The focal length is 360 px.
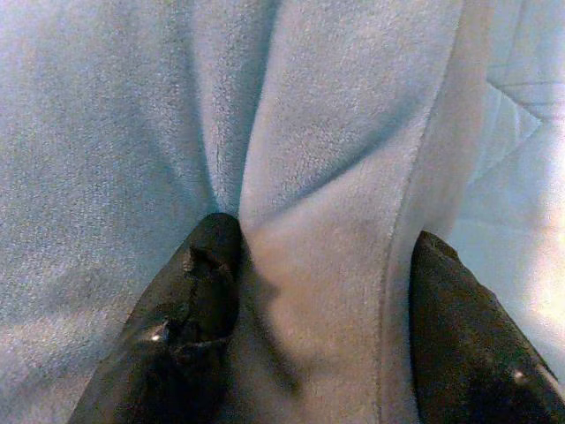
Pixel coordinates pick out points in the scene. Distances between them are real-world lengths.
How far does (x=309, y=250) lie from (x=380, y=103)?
0.114ft

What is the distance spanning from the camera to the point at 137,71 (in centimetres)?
8.5

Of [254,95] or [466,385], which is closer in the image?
[466,385]

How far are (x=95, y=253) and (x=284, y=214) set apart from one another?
4.5 cm

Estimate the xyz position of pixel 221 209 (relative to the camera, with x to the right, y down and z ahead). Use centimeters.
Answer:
(-1.7, 0.0, 9.8)

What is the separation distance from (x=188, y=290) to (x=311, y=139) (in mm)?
42

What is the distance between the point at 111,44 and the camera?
0.083 m

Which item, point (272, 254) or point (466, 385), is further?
point (272, 254)

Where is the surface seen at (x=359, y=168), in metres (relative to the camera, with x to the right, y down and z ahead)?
(0.017, -0.009, 0.079)

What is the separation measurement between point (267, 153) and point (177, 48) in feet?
0.105

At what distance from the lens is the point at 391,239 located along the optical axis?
76 millimetres

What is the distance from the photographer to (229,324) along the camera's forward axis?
80 millimetres

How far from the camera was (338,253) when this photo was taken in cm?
7.8

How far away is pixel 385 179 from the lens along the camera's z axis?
0.076 m

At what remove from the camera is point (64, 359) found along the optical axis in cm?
7.8

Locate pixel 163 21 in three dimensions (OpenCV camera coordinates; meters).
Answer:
(-0.027, -0.043, 0.081)

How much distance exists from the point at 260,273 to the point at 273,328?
0.042 feet

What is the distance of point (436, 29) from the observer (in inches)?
2.82

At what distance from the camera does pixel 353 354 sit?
7.3 centimetres
